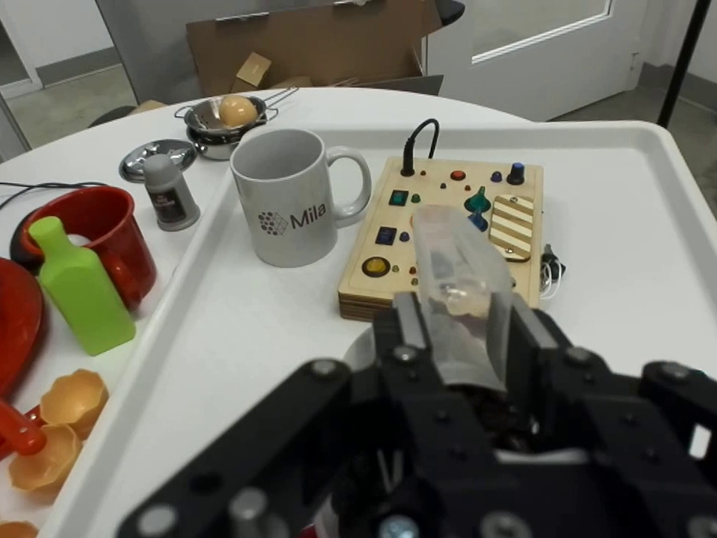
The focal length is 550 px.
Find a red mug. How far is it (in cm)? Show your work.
Location: (93, 210)
Opposite edges: (46, 204), (155, 266)
Size in pixels = sqrt((155 - 46)**2 + (266 - 204)**2) = 125 px
Actual size ~ 10.6 cm
Distance from the camera = focal length * actual size / size in pixels = 550 * 10.6 / 125 = 46.6 cm
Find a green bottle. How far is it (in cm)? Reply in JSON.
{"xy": [73, 277], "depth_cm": 40.3}
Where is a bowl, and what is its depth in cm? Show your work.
Location: (73, 400)
Opposite edges: (61, 424), (88, 371)
Size in pixels = sqrt((88 - 61)**2 + (424 - 371)**2) = 59 px
Actual size ~ 4.1 cm
Distance from the camera = focal length * actual size / size in pixels = 550 * 4.1 / 59 = 38.2 cm
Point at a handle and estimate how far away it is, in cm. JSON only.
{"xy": [345, 211], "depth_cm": 53.0}
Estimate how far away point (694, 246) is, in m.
0.482
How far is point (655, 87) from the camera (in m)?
2.640
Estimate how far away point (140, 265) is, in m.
0.474
